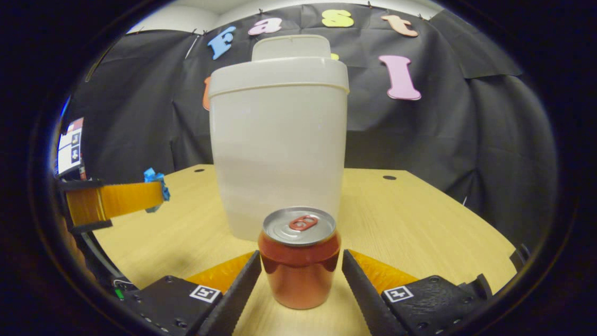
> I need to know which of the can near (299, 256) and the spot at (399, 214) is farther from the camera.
The spot at (399, 214) is deeper.
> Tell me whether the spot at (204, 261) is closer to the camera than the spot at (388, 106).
Yes.
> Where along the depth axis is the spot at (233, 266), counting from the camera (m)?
0.105 meters or so.
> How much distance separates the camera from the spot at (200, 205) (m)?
The spot at (200, 205) sits about 0.384 meters away.
